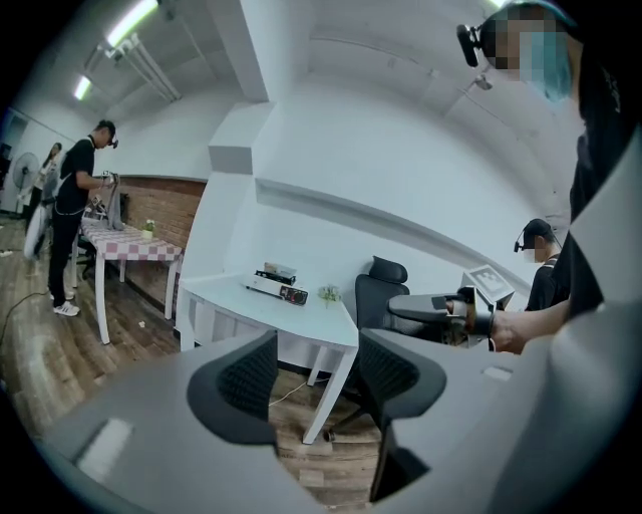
- Which is further into the scene, point (205,300) or point (354,147)?
= point (354,147)
- Tell me the distance from the viewpoint to point (359,280). [centimetres] Round it. Digits only.
= 99
- What depth does the camera see point (333,351) at, in centimetres? Round it. Digits only.
= 108
- Distance of point (231,183) from camera < 59 centimeters? Reply YES or NO.
= NO
- How far apart, point to point, are point (247,243) and point (333,351), in centimetres? Round it. Digits only.
= 110
- Compute the depth of point (247,243) in camera coordinates. [centimetres] Round it. Digits only.
= 113
- Checking: how far is point (335,144) from my camera right now, in centimetres? Round it. Digits only.
= 101
- how far is it point (205,300) to point (359,280)
[centimetres] Round it. Digits only.
= 86
